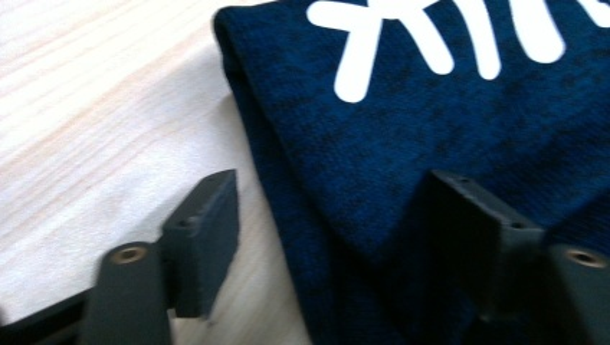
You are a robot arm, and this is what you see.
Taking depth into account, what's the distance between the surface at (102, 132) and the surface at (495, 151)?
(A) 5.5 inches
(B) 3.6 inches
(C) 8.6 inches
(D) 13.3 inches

A

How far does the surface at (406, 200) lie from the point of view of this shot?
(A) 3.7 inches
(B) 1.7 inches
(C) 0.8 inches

A

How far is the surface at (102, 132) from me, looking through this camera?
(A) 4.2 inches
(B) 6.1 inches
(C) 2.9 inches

A

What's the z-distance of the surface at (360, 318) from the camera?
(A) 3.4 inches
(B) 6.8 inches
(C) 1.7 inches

A

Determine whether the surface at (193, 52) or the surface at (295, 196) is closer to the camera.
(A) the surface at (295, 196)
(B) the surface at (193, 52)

A

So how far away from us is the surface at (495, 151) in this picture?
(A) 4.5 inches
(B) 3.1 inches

A

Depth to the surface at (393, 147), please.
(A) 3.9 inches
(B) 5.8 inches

A

